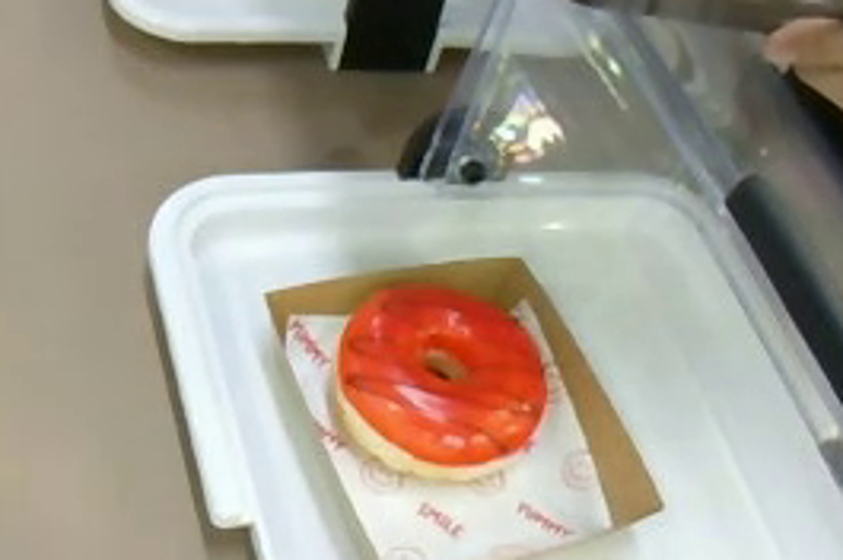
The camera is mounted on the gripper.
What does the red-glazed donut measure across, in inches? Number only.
3.5
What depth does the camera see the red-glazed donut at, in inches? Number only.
18.8
